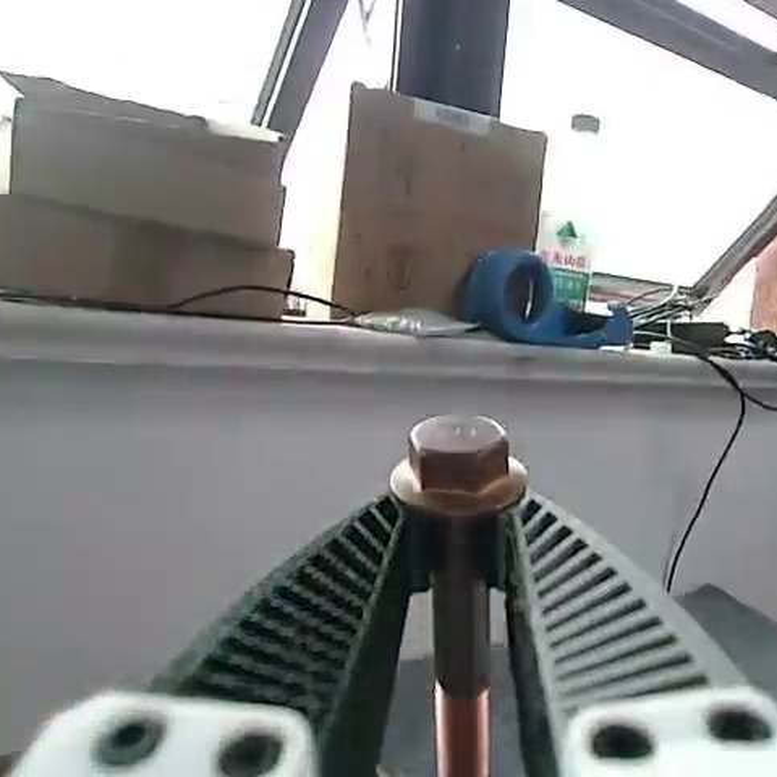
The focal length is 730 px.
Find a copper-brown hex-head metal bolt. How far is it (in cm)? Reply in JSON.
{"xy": [457, 476], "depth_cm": 12.2}
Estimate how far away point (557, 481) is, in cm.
64.6
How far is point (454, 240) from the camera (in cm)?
62.6
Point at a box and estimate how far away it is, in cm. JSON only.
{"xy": [442, 182], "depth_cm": 61.3}
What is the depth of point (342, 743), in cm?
8.2
